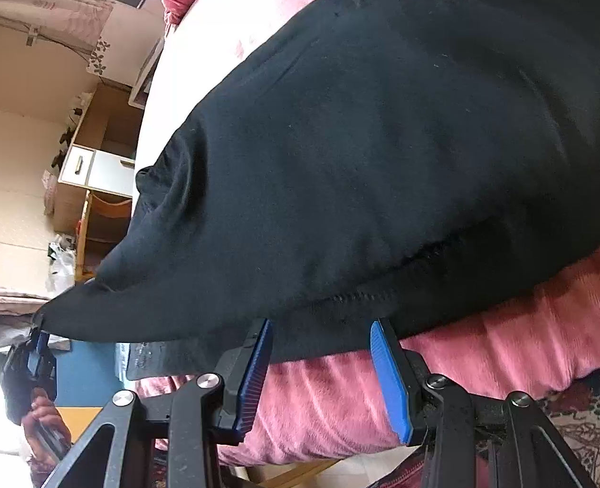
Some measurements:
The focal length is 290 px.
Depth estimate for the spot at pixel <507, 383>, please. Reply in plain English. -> The spot at pixel <507, 383> sits about 3.8 in away.
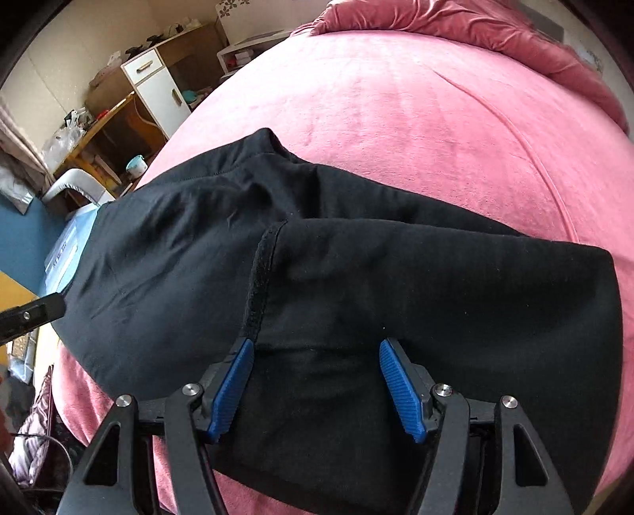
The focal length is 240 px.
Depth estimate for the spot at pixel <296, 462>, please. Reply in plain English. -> The spot at pixel <296, 462> sits about 3.9 in away.
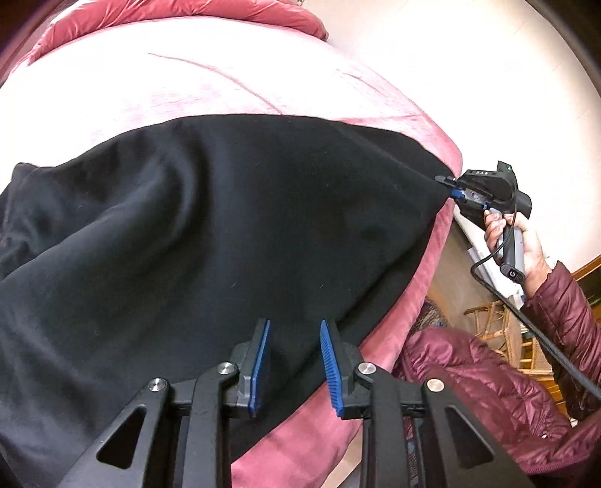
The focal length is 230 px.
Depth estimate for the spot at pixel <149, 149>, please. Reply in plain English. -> The spot at pixel <149, 149> sits about 6.2 in away.
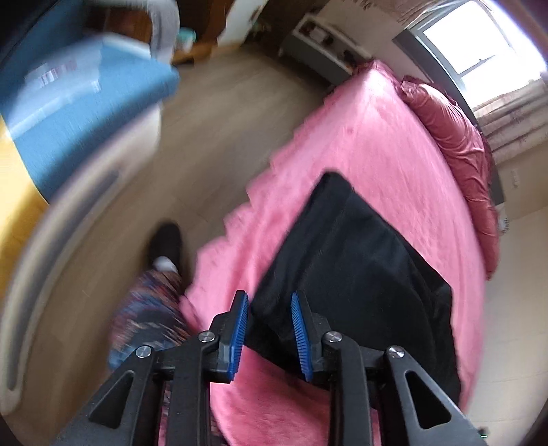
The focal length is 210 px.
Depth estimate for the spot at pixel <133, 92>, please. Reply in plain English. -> The spot at pixel <133, 92> sits about 11.3 in away.
